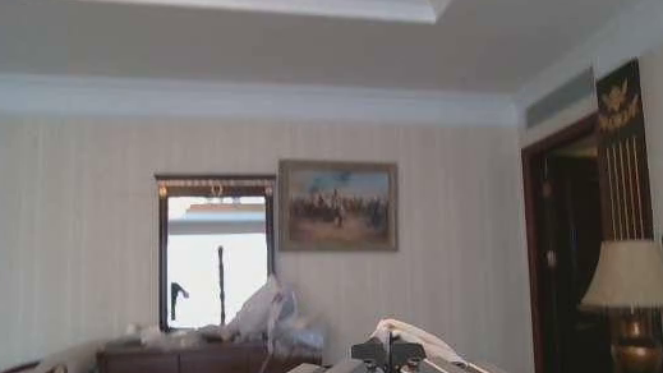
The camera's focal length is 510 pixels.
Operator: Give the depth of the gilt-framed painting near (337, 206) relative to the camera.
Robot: Along the camera's viewing axis, the gilt-framed painting near (337, 206) is 336 cm out.
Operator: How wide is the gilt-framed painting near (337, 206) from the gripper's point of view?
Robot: For the gilt-framed painting near (337, 206), the width is 81 cm.
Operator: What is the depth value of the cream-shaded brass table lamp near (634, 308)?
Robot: The cream-shaded brass table lamp near (634, 308) has a depth from the camera of 216 cm.
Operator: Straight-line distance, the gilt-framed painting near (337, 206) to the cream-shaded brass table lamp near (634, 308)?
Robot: The gilt-framed painting near (337, 206) and the cream-shaded brass table lamp near (634, 308) are 186 cm apart.
